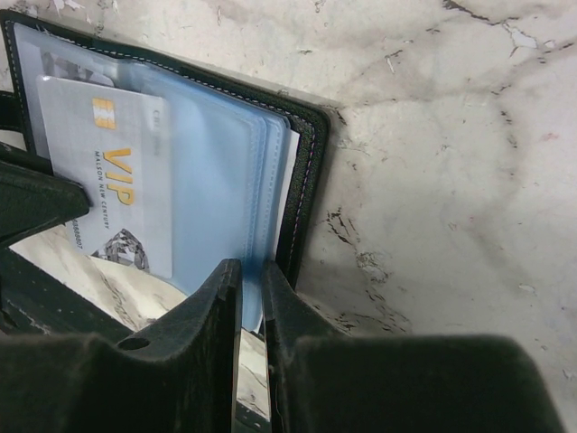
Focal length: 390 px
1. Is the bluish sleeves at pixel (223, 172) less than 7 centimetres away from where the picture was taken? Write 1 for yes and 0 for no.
0
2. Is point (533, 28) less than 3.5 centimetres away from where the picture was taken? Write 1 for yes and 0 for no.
0
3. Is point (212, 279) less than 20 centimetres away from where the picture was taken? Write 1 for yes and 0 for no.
1
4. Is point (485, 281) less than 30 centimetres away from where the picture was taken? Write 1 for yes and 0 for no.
1
